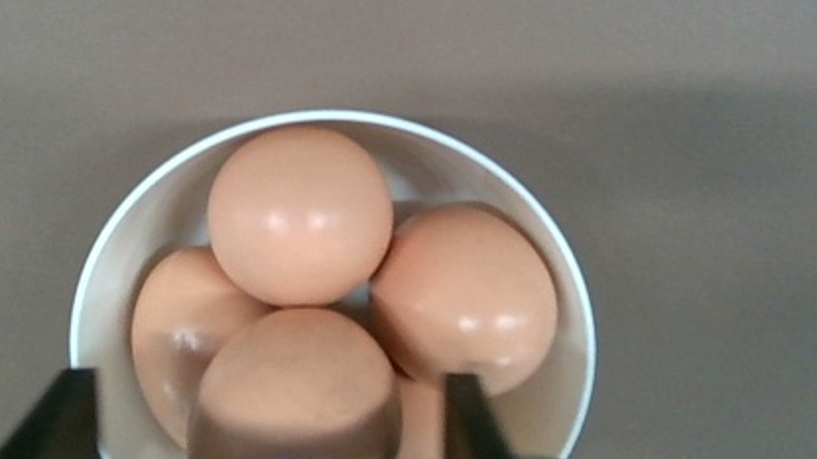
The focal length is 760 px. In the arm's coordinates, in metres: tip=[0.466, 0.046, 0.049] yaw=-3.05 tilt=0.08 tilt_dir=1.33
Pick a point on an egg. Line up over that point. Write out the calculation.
Egg: pixel (294, 430)
Where the gripper would land: (275, 402)
Offset right in the image ≈ 0.005 m
Offset up in the image ≈ 0.007 m (as if seen from straight overhead; perspective puts the point's pixel below the landing spot)
Image right, in the arm's axes = (cos(yaw), sin(yaw)) = (cos(-3.05), sin(-3.05)) = (-0.996, -0.091)
Image up, in the arm's axes = (-sin(yaw), cos(yaw)) = (0.091, -0.996)
Move = offset right × image right + offset up × image up = 0.005 × (-0.996, -0.091) + 0.007 × (0.091, -0.996) = (-0.004, -0.007) m
Target = tip + move = (0.466, 0.046) + (-0.004, -0.007) = (0.462, 0.039) m
Length of the move = √((-0.004)² + (-0.007)²) = 0.008 m
Lined up already (within 0.02 m)? 0.008 < 0.02, so yes
